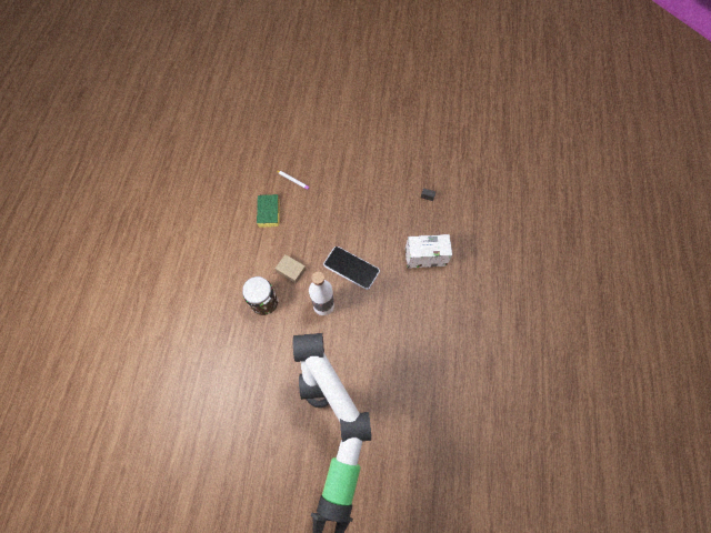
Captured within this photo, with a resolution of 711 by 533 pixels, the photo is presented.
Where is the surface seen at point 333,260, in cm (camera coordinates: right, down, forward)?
(-6.4, -1.8, 129.8)

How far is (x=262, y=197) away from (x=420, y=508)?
3.153 ft

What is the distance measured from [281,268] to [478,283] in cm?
57.5

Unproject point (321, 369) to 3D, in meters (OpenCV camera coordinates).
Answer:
(-0.071, 0.216, 0.919)

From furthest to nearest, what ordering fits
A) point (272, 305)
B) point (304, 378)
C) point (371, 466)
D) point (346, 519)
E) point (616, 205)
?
1. point (616, 205)
2. point (272, 305)
3. point (371, 466)
4. point (304, 378)
5. point (346, 519)

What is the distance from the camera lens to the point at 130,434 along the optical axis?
3.692 feet

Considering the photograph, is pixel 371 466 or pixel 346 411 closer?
pixel 346 411

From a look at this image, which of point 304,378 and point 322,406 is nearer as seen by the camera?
point 304,378

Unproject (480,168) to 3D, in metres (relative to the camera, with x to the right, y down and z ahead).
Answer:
(0.408, -0.321, 1.430)

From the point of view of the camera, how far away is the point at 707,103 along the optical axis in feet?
5.031

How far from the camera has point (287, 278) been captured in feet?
4.210

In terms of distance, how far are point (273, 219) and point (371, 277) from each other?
1.129 feet

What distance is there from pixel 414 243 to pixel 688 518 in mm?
945

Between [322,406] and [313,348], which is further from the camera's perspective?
[322,406]

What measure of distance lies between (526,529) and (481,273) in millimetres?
657

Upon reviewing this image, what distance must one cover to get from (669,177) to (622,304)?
0.499 meters

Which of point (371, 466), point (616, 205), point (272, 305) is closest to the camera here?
point (371, 466)

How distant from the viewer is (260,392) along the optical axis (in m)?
1.166

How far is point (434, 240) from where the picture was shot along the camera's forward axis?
124.0 centimetres

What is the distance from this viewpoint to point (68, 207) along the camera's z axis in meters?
1.370

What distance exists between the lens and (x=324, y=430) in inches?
44.55

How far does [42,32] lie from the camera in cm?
164.4

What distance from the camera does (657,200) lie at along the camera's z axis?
1389 mm
